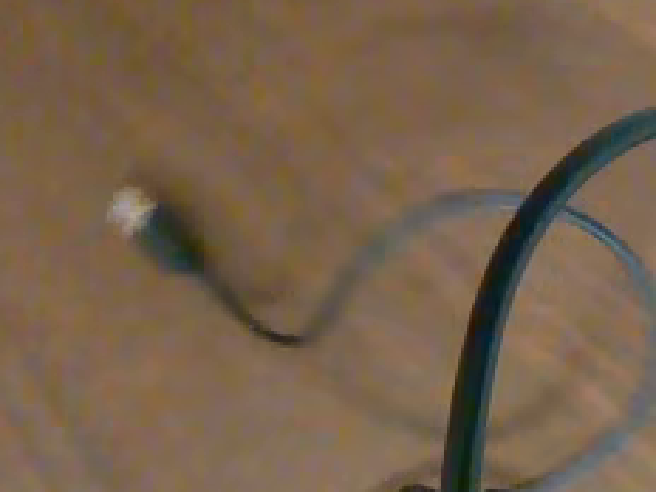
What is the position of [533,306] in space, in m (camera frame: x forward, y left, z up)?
(0.281, -0.064, -0.019)

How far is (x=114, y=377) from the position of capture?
30.4 cm

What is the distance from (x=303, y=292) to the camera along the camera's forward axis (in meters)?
0.298

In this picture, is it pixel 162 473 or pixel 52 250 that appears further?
pixel 52 250

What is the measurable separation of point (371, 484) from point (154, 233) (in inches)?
4.27

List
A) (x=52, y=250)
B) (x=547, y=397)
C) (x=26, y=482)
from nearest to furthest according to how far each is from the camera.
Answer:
(x=547, y=397) → (x=26, y=482) → (x=52, y=250)

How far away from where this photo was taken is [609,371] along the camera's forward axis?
0.270 meters

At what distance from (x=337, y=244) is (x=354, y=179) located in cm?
2.3

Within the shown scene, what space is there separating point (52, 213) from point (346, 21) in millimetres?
119

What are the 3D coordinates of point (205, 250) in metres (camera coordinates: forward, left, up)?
(0.309, 0.038, -0.001)

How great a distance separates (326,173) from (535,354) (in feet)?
0.299

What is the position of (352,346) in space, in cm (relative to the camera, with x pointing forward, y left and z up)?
(29.0, -0.9, -3.1)

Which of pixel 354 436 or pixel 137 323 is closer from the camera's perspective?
pixel 354 436

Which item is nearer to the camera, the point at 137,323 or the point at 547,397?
the point at 547,397

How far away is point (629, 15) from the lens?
0.300 m

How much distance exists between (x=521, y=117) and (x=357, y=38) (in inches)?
2.54

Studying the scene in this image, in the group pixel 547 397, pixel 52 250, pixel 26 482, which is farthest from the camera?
pixel 52 250

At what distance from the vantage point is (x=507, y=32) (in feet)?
1.011

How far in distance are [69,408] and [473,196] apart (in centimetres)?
14.3

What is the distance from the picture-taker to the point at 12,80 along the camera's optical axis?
34.3cm

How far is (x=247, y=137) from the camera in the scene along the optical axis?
318 millimetres

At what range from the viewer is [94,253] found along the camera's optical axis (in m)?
0.317

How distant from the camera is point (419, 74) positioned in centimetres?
31.1
